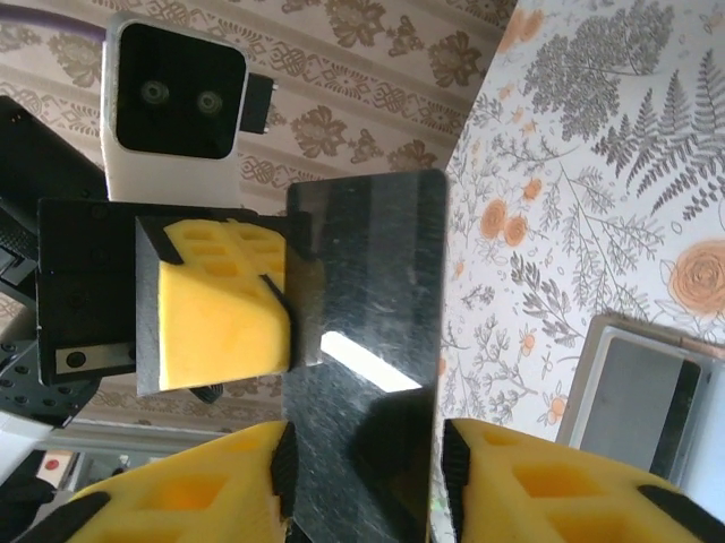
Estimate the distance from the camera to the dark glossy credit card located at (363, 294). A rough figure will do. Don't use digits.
Nine centimetres.

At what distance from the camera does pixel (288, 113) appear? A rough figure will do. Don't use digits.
Fifty-five centimetres.

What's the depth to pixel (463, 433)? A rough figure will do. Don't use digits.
Eight centimetres.

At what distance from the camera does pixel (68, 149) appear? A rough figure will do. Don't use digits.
Twenty-one centimetres.

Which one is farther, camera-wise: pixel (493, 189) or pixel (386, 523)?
Pixel (493, 189).

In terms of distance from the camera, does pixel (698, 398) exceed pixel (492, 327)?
No.

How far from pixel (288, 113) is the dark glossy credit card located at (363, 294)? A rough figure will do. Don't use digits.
Fifty-two centimetres.

